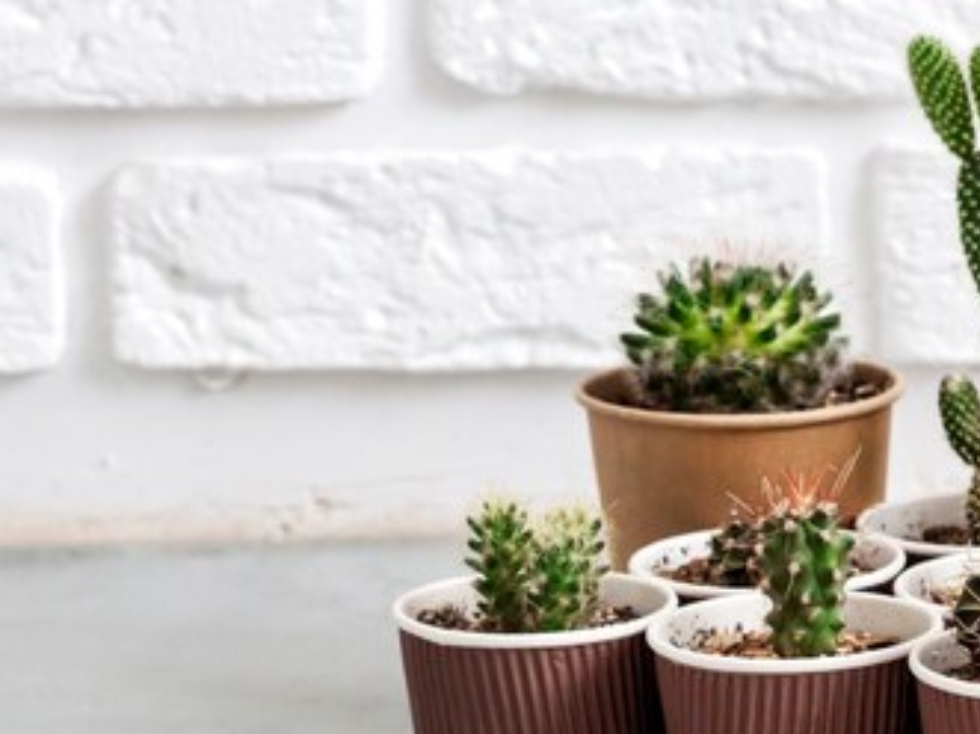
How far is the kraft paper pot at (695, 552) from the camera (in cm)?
108.2
